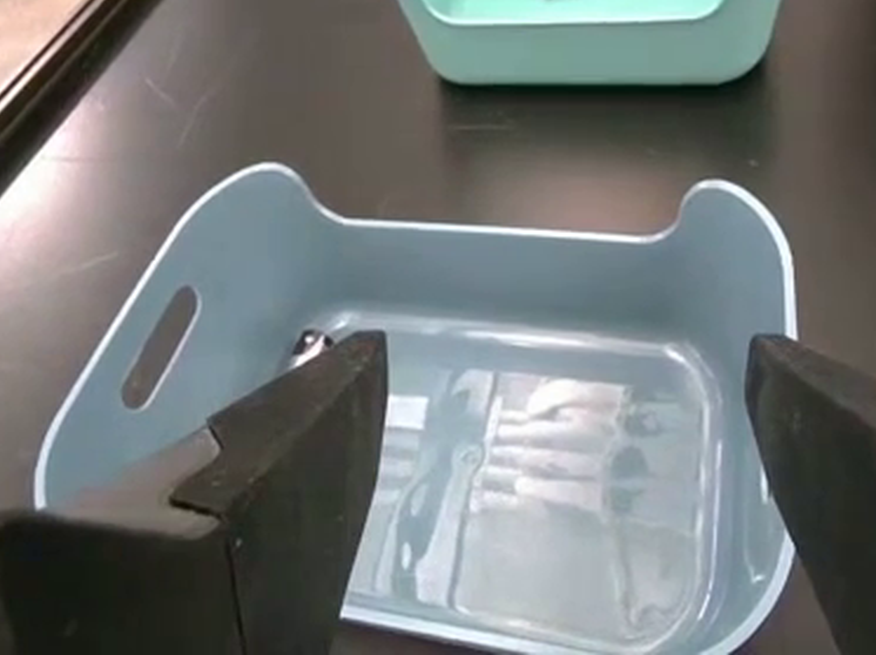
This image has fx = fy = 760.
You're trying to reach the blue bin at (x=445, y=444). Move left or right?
Left for the blue bin at (x=445, y=444).
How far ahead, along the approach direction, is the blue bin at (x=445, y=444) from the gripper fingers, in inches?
Roughly 5.7 inches ahead of the tips.
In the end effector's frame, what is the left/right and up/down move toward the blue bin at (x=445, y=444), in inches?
It's 1.2 inches to the left and 4.5 inches down in the gripper's frame.
